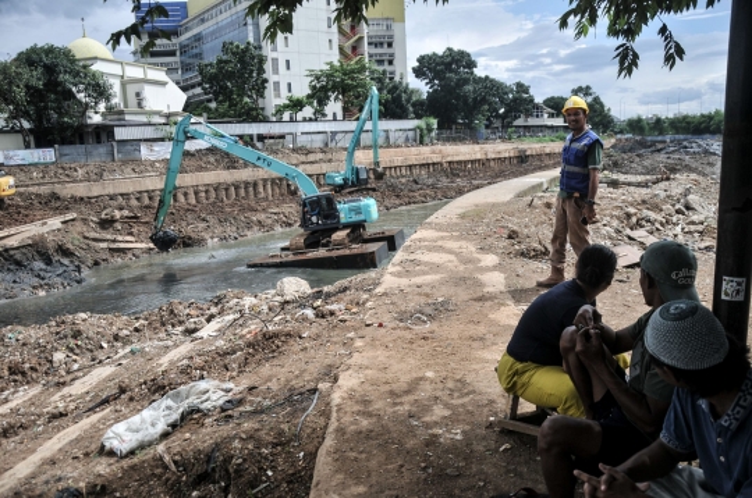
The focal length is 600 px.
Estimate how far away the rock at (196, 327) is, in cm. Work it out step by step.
Opposite edges: (183, 332), (204, 318)
Actual size ≈ 35.9 cm
Size in pixels = √((204 − 183)² + (332 − 318)²) = 25 px
Depth = focal length × actual size ÷ size in pixels = 600 × 35.9 ÷ 25 = 861.6 cm
